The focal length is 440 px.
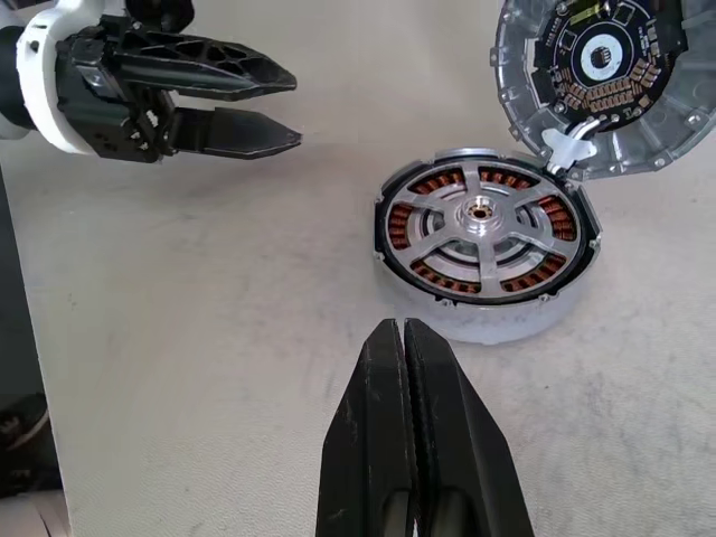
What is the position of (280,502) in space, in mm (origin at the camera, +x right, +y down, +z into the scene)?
(-25, 80, 147)

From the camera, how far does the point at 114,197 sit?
265 mm

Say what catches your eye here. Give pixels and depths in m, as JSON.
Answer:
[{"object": "motor housing", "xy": [493, 319], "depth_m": 0.158}, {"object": "spoked rotor", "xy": [479, 213], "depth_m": 0.187}]

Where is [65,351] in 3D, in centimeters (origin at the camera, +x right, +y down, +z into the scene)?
(-12.9, 3.9, 19.6)

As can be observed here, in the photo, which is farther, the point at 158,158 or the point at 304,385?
the point at 158,158

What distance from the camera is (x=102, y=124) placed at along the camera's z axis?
19.8 cm

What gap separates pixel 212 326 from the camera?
196 millimetres

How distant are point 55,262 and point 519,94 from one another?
0.248 meters

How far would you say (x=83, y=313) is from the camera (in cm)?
20.8

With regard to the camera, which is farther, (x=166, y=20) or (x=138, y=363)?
(x=166, y=20)

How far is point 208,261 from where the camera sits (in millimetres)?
221

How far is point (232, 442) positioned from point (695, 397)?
6.56 inches

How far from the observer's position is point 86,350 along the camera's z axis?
0.639ft

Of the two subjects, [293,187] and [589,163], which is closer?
[589,163]

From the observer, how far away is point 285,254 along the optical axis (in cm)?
21.9

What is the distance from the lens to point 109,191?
0.884 ft

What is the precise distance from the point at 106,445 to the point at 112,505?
0.074 ft

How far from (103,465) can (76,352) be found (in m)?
0.057
